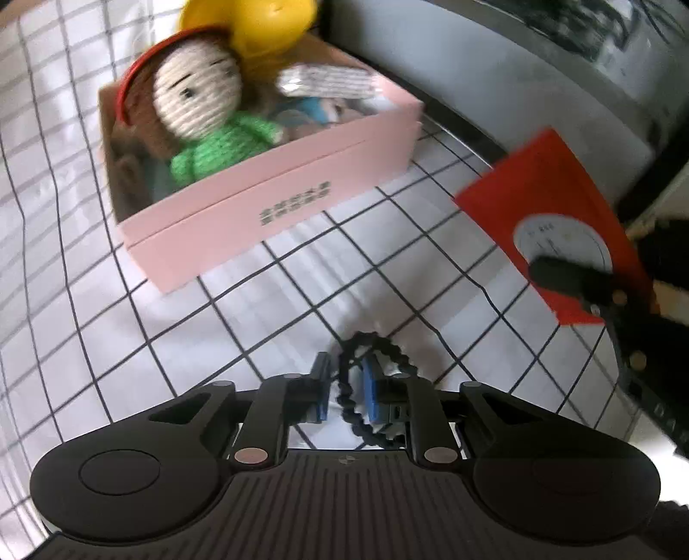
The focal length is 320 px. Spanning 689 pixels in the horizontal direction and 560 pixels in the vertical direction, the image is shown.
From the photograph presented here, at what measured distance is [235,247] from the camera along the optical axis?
0.649 feet

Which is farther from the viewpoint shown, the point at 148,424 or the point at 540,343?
the point at 540,343

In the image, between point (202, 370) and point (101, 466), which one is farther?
point (202, 370)

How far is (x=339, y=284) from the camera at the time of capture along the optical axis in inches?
8.33

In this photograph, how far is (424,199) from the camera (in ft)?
0.849

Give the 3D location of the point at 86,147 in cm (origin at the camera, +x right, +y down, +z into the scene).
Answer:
(-26.0, -13.6, 22.4)

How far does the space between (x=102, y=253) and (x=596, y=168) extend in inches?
14.22

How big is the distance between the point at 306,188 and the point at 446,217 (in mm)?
124

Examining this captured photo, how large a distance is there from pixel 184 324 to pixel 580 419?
0.988ft

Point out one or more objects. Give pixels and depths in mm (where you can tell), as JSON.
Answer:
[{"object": "black scrunchie", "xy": [379, 344]}, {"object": "pink box", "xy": [275, 206], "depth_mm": 188}, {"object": "yellow ball", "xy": [254, 21], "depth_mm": 171}]

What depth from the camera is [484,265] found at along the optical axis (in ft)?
0.778

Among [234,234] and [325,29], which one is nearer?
[234,234]

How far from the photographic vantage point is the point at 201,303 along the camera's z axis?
0.626 feet

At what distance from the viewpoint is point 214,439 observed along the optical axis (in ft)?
0.212

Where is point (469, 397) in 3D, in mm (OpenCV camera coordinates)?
(34, 31, 79)

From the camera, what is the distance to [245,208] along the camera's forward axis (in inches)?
6.72

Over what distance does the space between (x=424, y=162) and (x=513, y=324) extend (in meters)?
0.166

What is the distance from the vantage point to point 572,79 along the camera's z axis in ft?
0.460
